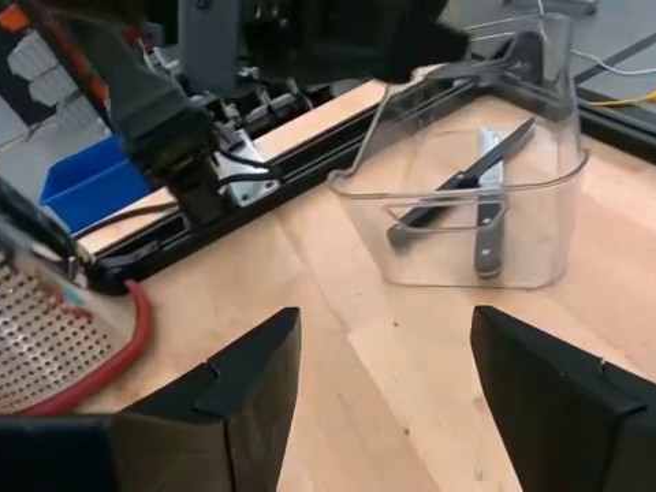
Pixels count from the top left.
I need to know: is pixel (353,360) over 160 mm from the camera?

yes

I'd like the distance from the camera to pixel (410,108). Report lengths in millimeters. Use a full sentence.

Relative to the camera, pixel (410,108) sits at a depth of 544 mm.

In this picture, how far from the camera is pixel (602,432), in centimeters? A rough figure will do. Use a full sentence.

Seen from the camera, pixel (602,432) lies at a depth of 6 cm.

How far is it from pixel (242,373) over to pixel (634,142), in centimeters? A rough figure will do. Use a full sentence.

The distance of pixel (242,373) from pixel (634,142) is about 43 cm.

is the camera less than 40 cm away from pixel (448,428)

yes

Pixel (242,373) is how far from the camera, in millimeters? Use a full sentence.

In camera coordinates, pixel (242,373) has a depth of 70 mm.

